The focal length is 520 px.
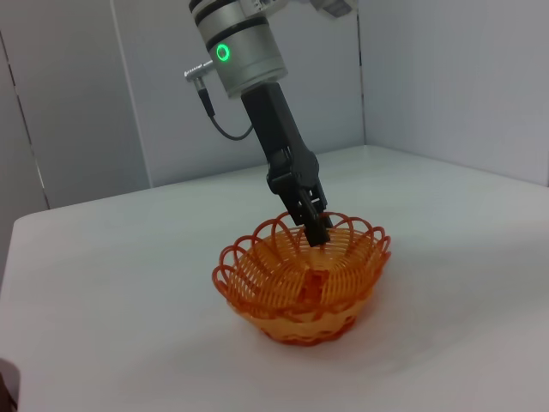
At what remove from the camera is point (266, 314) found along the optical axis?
341mm

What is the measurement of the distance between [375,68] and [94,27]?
582mm

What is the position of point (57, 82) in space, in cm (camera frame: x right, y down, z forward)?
(-45.7, -25.6, 107.5)

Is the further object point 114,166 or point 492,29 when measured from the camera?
point 114,166

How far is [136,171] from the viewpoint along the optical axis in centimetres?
117.9

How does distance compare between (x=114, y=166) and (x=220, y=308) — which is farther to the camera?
(x=114, y=166)

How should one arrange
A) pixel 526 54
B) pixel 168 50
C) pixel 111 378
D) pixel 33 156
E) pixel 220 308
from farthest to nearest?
1. pixel 33 156
2. pixel 168 50
3. pixel 526 54
4. pixel 220 308
5. pixel 111 378

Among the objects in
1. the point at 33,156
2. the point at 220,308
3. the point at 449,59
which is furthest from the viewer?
the point at 33,156

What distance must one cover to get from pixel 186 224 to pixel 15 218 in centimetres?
66.6

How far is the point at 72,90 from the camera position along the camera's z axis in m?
1.09

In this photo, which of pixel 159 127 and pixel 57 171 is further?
pixel 57 171

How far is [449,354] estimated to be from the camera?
33.1 centimetres

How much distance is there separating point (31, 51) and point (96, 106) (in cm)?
15.9

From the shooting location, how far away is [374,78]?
2.937 ft

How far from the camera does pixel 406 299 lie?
1.318 ft

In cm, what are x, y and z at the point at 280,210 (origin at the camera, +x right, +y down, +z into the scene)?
(0.1, 0.4, 64.8)

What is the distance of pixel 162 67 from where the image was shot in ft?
2.65

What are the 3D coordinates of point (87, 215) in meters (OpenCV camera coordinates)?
(-0.268, 0.012, 0.725)

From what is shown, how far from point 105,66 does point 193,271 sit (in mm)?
745

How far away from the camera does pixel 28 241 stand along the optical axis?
643mm

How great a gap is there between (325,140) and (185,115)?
256mm

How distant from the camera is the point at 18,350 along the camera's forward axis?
39.7cm

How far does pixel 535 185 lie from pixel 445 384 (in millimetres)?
405
